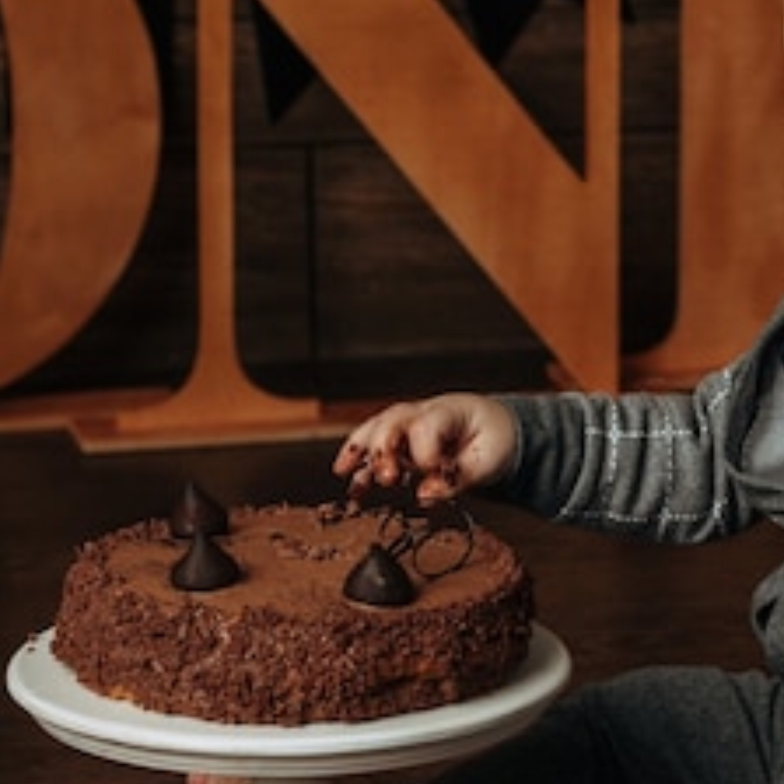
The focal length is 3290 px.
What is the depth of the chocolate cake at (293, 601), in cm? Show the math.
Endpoints: (54, 613), (534, 613)
Real size ≈ 21.4 cm
Size in the image = 534 − 54 = 480 px
Distance = focal length × real size ÷ size in the image = 3290 × 21.4 ÷ 480 = 146.7 cm
